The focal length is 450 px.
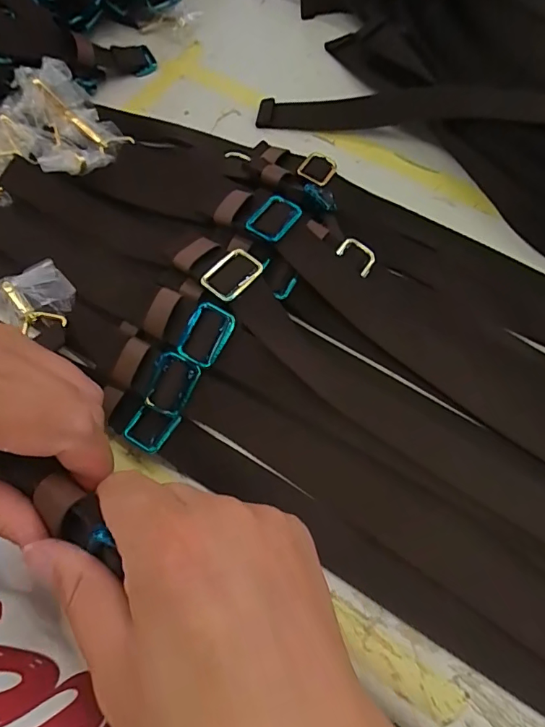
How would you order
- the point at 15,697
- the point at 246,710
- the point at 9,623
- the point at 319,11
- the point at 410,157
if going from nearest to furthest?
the point at 246,710, the point at 15,697, the point at 9,623, the point at 410,157, the point at 319,11

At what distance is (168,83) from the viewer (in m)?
0.522

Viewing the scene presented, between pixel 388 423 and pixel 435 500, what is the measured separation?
62 millimetres

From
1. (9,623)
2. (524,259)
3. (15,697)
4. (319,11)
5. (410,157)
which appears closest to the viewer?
(15,697)

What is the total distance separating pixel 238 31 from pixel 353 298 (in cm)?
41.7

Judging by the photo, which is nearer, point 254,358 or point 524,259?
point 254,358

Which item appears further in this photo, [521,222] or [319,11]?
[319,11]

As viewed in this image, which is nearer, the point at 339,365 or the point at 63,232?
the point at 339,365

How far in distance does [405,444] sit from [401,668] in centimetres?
14.3

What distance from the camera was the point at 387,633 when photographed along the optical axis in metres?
0.290

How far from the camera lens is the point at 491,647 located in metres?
0.284

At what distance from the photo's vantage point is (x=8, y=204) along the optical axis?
1.435 ft

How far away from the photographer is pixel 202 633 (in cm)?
13.1

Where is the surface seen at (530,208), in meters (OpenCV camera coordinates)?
(0.253, -0.152, 0.439)

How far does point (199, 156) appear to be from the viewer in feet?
1.458

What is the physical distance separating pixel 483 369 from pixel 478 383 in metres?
0.011

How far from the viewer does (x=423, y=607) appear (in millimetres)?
296

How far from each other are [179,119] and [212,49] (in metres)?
0.118

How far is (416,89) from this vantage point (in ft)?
1.395

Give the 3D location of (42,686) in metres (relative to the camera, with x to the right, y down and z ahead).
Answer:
(-0.091, 0.128, 0.177)

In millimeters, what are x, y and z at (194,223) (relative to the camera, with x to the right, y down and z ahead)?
(-69, -122, 391)

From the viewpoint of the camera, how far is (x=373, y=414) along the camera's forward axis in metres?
0.341
